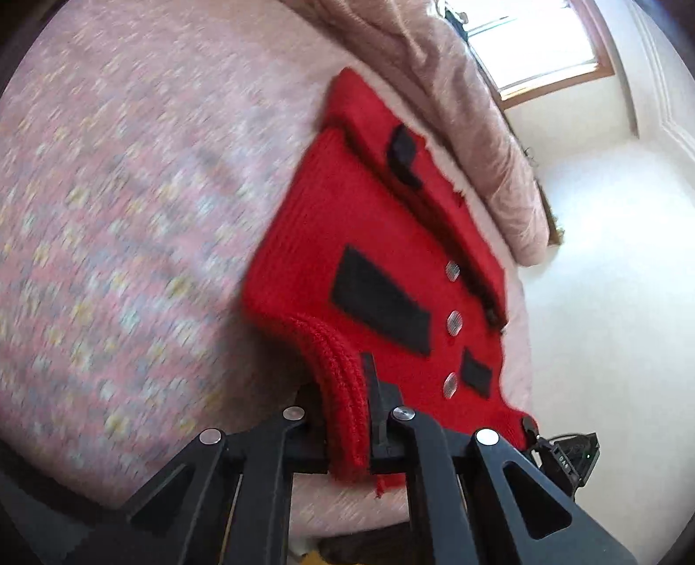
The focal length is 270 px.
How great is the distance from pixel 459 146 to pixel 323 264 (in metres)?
0.529

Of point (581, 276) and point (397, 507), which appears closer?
point (397, 507)

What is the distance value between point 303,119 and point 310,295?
0.156 metres

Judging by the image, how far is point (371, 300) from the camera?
0.186 m

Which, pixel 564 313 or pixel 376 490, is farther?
pixel 564 313

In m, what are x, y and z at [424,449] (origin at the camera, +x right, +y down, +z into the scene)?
(0.020, 0.044, 0.059)

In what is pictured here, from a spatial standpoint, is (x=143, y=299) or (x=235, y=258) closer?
(x=143, y=299)

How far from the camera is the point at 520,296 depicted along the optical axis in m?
0.770

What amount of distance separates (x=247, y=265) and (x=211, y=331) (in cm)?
4.0

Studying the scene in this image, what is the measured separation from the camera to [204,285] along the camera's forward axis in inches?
4.48

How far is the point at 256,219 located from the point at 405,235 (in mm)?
150

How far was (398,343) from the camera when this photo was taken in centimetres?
19.8

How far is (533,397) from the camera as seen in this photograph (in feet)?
4.375

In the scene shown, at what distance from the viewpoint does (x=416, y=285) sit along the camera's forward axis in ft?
0.781

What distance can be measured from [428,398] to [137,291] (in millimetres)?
224

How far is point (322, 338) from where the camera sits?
102mm

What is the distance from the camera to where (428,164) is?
0.333m

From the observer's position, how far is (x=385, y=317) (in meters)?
0.193

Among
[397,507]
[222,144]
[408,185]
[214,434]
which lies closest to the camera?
[214,434]

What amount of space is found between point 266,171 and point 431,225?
0.203 m

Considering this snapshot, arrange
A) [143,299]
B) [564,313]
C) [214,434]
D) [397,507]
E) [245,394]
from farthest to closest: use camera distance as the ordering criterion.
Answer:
[564,313], [397,507], [245,394], [143,299], [214,434]

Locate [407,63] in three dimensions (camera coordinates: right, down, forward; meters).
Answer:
(0.106, -0.396, 0.361)

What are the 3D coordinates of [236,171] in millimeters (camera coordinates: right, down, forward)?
(-65, -66, 141)
